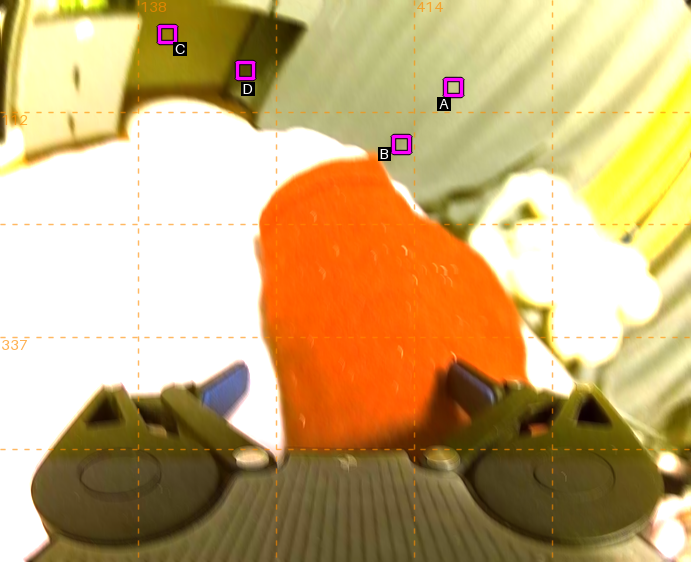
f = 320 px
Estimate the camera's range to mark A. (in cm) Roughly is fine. Roughly 91 cm.
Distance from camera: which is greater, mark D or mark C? Mark D.
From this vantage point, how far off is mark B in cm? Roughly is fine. Roughly 109 cm.
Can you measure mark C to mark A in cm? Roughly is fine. Roughly 125 cm.
